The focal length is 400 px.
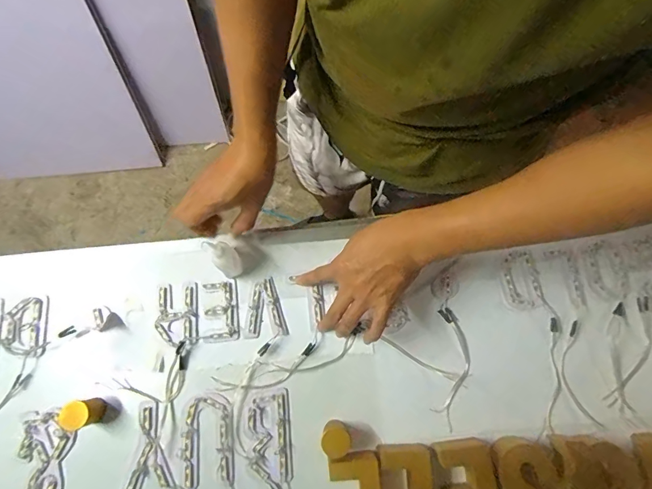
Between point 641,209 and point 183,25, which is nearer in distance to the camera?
point 641,209

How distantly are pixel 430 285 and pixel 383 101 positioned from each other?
268 millimetres

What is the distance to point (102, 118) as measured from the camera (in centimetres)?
194.1

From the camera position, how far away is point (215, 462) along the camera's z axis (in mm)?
483

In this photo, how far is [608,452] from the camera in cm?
47.3

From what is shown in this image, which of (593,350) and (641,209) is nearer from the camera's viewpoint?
(641,209)

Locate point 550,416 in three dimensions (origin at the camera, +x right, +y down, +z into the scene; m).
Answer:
(0.277, 0.213, 0.492)

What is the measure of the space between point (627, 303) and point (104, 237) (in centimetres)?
137.1

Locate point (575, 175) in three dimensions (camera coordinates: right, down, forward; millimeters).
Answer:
(196, -55, 313)

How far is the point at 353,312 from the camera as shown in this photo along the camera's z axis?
0.470m

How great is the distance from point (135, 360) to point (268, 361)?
171 millimetres

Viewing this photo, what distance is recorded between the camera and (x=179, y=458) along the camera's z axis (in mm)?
484

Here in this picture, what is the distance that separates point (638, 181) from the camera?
0.910 ft

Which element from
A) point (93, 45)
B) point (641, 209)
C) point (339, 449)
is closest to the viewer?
point (641, 209)

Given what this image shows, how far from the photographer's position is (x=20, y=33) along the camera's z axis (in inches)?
57.83

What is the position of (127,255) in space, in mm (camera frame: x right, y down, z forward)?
(-278, 16, 558)

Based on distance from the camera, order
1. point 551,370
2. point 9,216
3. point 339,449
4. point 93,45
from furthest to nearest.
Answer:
point 93,45, point 9,216, point 551,370, point 339,449

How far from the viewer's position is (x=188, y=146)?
145.7cm

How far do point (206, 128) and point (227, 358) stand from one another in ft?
3.948

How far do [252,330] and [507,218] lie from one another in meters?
0.339

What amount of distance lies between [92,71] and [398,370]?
76.43 inches

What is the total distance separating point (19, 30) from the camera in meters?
1.454

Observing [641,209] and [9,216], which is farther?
[9,216]
